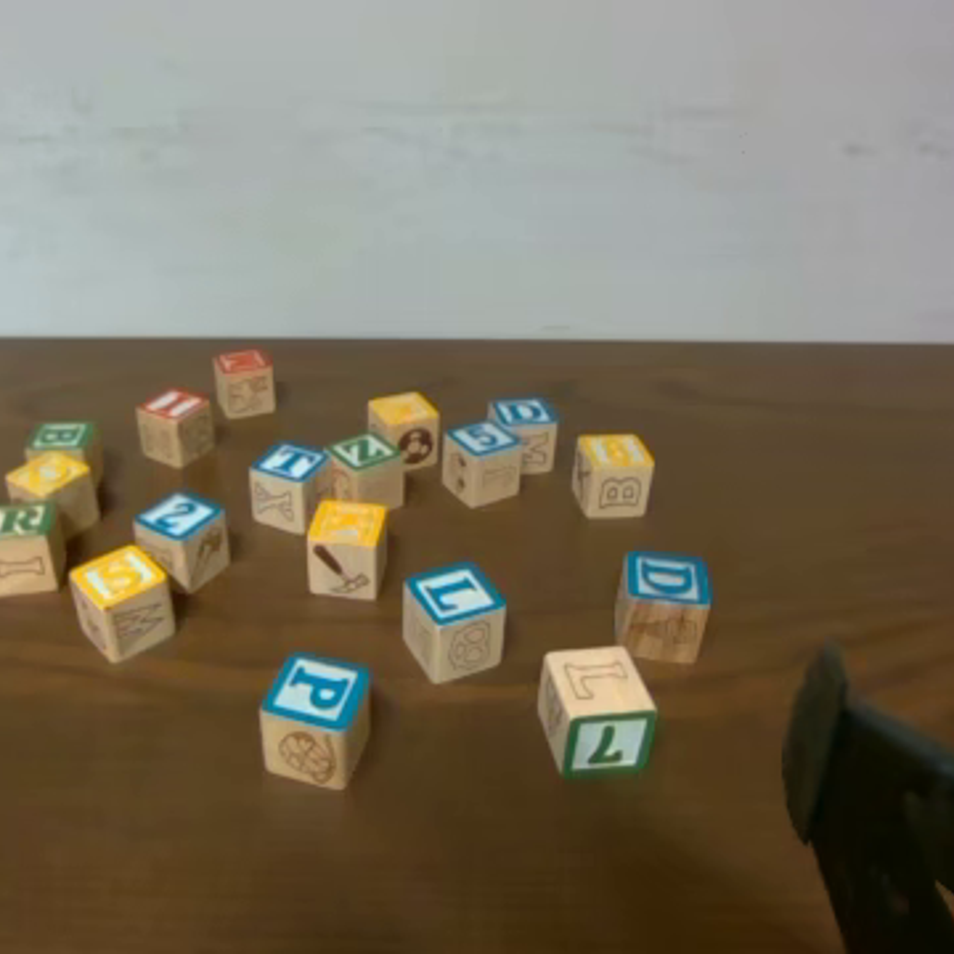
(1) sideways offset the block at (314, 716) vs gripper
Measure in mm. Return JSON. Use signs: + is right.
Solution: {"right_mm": -13}
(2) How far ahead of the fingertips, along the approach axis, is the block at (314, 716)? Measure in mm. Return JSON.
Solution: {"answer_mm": 150}
